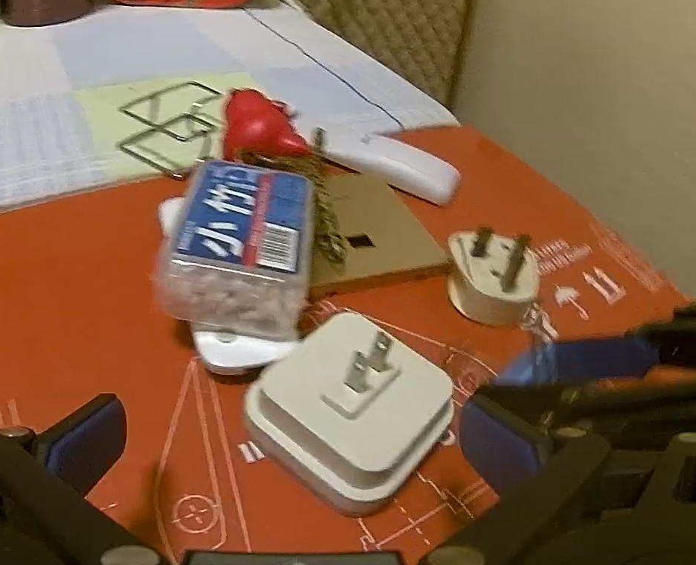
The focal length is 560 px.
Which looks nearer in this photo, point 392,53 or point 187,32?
point 187,32

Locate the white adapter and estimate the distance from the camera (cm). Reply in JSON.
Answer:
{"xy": [354, 408], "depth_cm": 18.3}

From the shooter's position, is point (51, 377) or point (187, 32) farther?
point (187, 32)

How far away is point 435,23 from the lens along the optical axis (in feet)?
2.810

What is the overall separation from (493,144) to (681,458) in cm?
38.5

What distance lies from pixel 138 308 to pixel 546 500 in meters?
0.202

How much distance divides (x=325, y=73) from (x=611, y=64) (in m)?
0.558

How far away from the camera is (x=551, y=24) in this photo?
32.48 inches

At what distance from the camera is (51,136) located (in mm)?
320

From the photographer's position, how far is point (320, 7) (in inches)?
27.81

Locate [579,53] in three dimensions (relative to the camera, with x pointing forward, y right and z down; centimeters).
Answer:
(80.5, 38.8, -37.0)

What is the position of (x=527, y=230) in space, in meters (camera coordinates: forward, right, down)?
(0.345, 0.116, -0.033)

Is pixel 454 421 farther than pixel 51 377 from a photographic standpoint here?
Yes

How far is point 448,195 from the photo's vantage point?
1.130 ft

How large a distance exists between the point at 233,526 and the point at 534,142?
90.9cm

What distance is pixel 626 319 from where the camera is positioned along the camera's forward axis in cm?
29.9

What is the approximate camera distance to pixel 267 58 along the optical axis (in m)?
0.477

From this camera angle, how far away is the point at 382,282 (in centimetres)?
27.6
